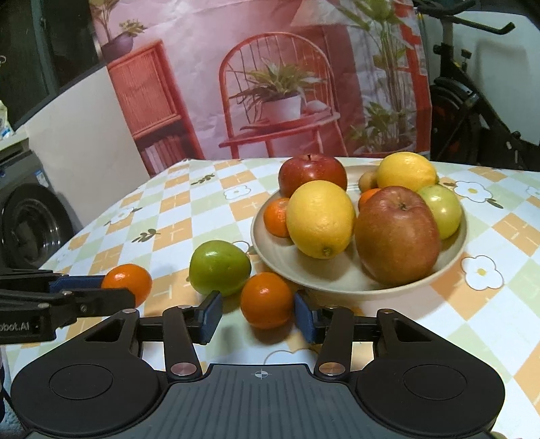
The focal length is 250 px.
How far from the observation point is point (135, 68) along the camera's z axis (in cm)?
62.0

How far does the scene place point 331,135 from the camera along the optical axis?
34.96 inches

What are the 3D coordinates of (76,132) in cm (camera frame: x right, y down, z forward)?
(-90.2, -51.2, 91.4)

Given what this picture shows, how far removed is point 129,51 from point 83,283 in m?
0.82

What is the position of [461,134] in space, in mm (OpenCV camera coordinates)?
(927, -468, 811)

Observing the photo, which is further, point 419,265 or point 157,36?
point 157,36

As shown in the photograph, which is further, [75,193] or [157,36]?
[75,193]

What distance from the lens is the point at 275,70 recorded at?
723 millimetres

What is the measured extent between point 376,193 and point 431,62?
123.9cm

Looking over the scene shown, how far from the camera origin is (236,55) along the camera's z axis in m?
0.67

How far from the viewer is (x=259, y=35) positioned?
25.36 inches

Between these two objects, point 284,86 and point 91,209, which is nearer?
point 284,86

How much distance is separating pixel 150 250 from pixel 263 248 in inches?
6.38

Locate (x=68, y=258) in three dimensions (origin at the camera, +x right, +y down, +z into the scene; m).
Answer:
(-0.340, 0.038, 0.351)

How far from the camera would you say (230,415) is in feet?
0.13

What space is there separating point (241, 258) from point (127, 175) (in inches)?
45.56

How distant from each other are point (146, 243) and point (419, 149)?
1.20 metres

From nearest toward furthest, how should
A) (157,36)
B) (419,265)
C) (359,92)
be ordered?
(419,265) < (157,36) < (359,92)

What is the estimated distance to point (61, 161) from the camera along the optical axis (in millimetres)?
952

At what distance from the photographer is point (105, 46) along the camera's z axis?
54.1 centimetres

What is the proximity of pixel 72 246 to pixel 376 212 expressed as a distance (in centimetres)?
50.3

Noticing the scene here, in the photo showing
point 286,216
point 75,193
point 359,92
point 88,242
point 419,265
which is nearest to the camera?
point 419,265

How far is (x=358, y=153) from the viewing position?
0.95 m
